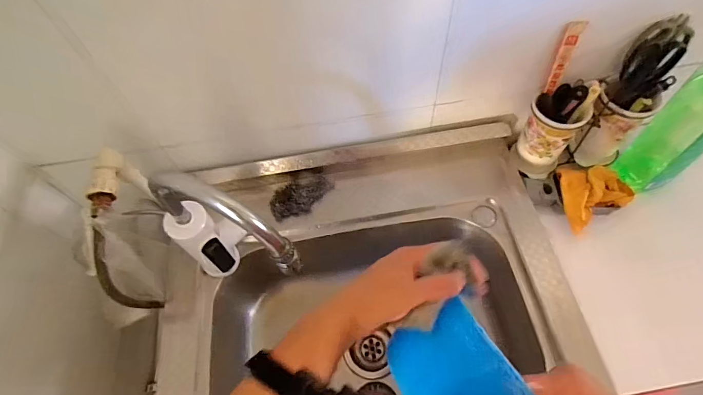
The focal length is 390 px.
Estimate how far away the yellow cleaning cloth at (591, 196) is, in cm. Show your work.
Endpoints: (569, 226), (632, 189)
Actual size ≈ 12.1 cm
Size in pixels = √((632 - 569)² + (226 - 189)²) = 73 px
Depth = focal length × actual size / size in pixels = 390 × 12.1 / 73 = 64.6 cm
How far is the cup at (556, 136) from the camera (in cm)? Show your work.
Endpoints: (595, 80), (527, 176)
Actual size ≈ 19.0 cm
Size in pixels = √((595 - 527)² + (176 - 80)²) = 118 px
Depth = focal length × actual size / size in pixels = 390 × 19.0 / 118 = 62.8 cm
